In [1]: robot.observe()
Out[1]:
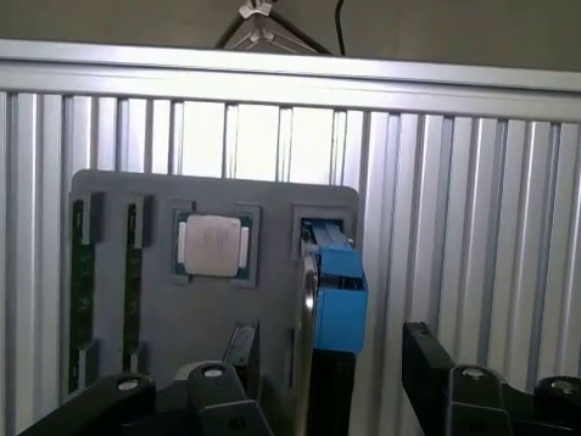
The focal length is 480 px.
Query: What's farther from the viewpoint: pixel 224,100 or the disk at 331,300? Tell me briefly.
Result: Pixel 224,100 lies farther out.
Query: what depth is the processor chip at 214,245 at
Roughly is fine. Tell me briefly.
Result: Estimated at 34 centimetres.
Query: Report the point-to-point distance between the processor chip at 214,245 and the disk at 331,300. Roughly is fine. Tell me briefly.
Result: Looks like 15 centimetres.
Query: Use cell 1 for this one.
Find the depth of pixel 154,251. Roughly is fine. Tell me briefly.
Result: Roughly 35 centimetres.
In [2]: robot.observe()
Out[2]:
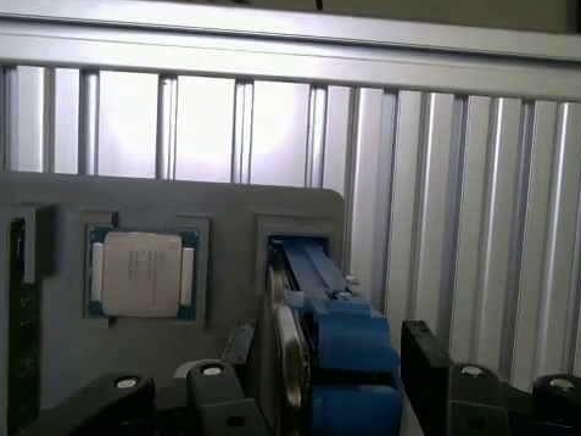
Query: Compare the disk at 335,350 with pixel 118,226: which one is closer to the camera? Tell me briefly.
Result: Should be the disk at 335,350.
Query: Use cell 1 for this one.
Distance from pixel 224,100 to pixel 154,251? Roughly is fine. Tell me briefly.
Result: Roughly 12 centimetres in a straight line.
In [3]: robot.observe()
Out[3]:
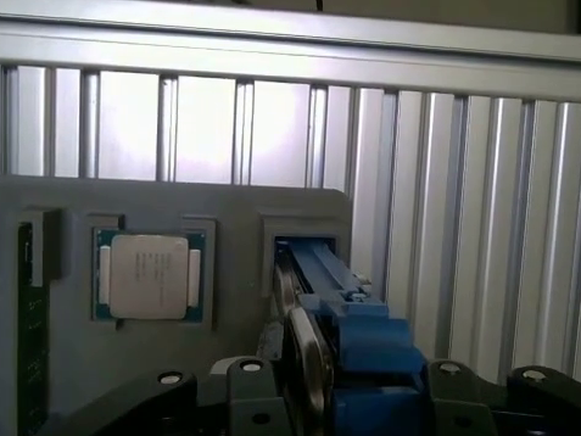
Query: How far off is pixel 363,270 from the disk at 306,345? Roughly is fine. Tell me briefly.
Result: About 15 centimetres apart.
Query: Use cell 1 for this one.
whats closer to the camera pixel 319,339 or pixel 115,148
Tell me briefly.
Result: Pixel 319,339.
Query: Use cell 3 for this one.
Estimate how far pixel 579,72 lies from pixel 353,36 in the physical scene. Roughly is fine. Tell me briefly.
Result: About 13 centimetres.
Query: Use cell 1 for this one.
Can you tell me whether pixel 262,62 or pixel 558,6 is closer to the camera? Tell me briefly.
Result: Pixel 262,62 is closer to the camera.
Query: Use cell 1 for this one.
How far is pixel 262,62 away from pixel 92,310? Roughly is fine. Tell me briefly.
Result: That's roughly 22 centimetres.
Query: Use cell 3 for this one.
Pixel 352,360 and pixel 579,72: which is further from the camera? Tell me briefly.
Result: The farther one is pixel 579,72.
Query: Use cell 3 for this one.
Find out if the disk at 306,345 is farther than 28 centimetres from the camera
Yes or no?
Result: No
